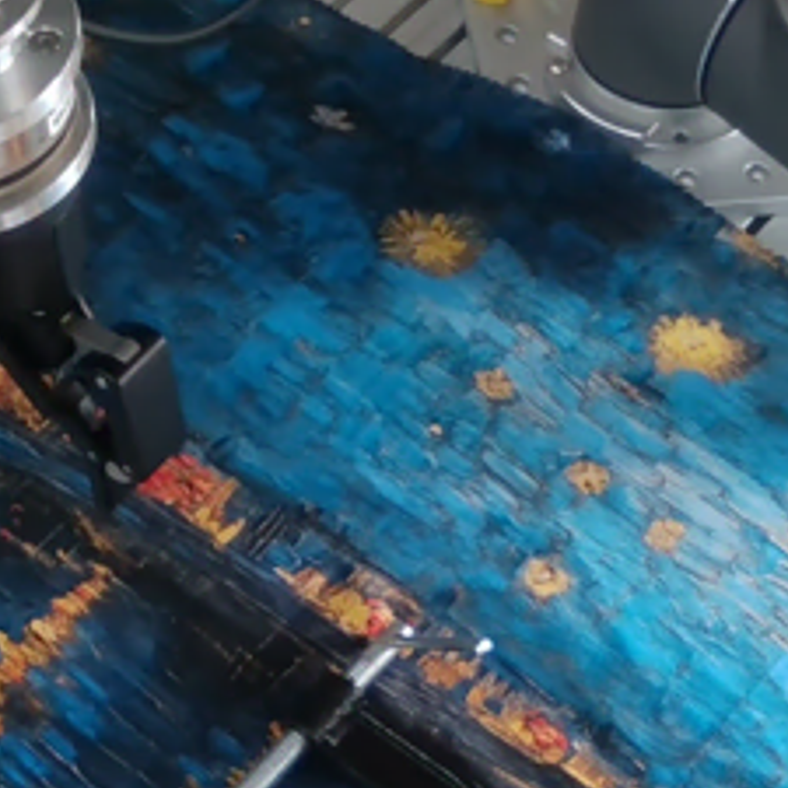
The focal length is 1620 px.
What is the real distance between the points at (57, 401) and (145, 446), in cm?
3.5
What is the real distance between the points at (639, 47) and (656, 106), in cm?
4.6
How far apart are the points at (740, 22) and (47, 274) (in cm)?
52.7
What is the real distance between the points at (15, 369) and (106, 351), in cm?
4.5
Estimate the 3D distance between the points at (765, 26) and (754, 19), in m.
0.009
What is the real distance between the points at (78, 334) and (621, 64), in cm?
55.2
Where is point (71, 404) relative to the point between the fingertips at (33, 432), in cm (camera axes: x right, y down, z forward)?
2.7, -0.3, -7.1
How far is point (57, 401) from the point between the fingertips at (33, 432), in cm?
7.8
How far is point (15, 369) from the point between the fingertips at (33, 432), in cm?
8.3
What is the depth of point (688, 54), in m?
0.927
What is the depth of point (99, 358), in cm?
54.1
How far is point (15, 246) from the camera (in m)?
0.512
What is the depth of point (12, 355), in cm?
56.5
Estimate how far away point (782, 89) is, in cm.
88.2
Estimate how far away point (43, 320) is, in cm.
54.7
